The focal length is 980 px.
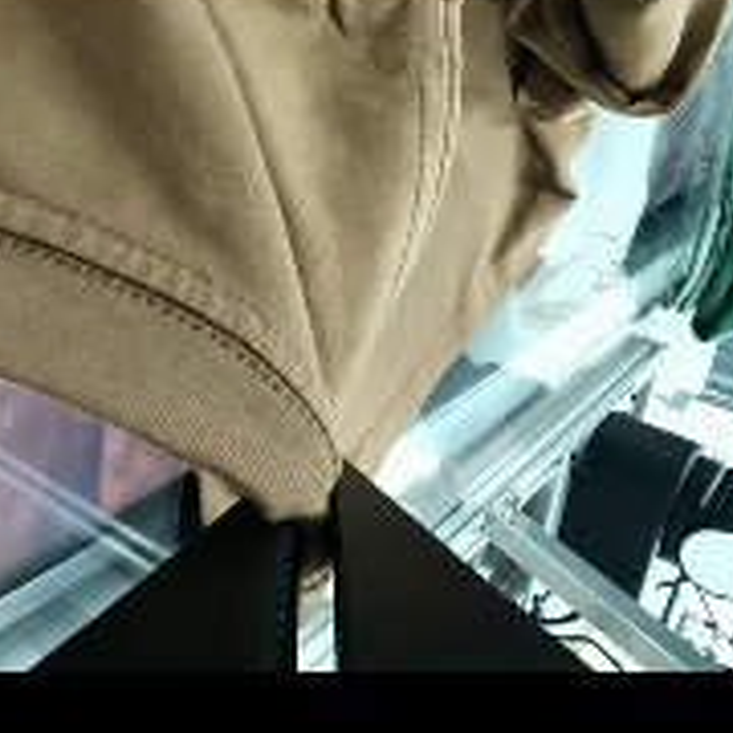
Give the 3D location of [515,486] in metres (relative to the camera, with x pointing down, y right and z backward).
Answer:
(0.078, 0.096, -0.641)

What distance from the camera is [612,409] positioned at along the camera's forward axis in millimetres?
770

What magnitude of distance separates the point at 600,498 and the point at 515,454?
107 millimetres

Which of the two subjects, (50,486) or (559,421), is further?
(559,421)

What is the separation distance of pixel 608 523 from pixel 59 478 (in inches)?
20.38

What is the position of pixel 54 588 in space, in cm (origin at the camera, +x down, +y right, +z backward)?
(7.2, -10.0, -31.1)

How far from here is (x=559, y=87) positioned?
0.451m

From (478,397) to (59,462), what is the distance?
0.312m

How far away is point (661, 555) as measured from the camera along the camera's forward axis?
730 mm

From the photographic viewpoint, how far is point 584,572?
1.846 feet

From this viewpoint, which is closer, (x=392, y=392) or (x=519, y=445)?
(x=392, y=392)

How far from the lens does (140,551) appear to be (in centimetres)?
34.5

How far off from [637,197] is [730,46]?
15.7 cm

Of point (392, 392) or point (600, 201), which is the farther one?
point (600, 201)

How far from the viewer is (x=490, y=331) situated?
54.4 centimetres

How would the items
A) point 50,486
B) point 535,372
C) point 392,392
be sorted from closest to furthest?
1. point 50,486
2. point 392,392
3. point 535,372

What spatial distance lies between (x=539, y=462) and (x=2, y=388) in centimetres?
46.9

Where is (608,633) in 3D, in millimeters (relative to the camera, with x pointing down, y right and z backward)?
(142, 128, -530)

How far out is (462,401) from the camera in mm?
543

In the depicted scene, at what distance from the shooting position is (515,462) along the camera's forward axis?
2.158 ft

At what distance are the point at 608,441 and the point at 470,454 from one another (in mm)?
190

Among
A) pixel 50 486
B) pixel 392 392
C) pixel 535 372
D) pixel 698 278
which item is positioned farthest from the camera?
pixel 698 278

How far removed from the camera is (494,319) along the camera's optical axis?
54.3cm
